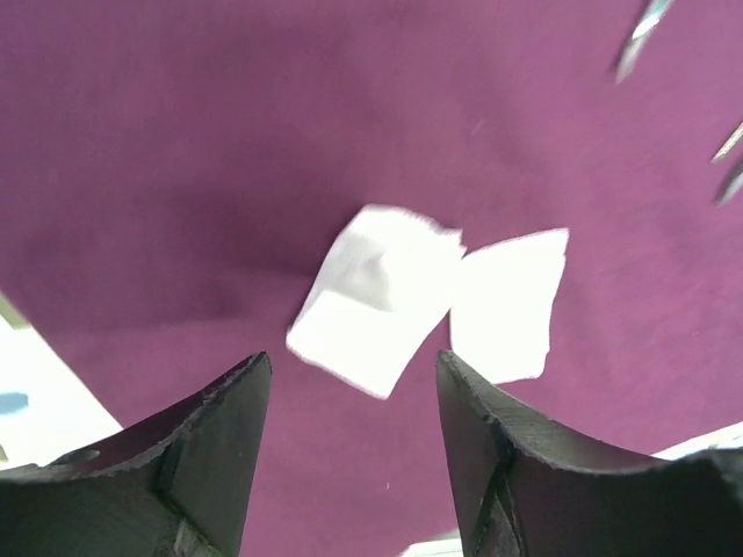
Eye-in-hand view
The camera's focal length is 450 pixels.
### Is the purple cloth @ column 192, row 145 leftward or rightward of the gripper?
left

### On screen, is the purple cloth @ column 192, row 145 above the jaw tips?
yes

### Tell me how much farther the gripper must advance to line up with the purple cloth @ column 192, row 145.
3.6 centimeters

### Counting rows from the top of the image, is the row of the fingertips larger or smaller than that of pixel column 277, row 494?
smaller

